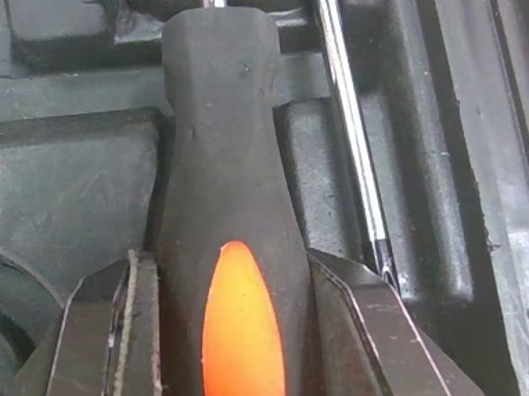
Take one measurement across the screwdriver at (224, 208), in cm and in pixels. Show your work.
Physical size ≈ 2.1 cm
Edges: (162, 210), (291, 206)
Size in pixels = √((291 − 162)² + (210 − 206)²) = 129 px
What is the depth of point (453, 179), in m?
0.106
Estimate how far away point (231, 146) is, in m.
0.086
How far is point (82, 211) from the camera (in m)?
0.105
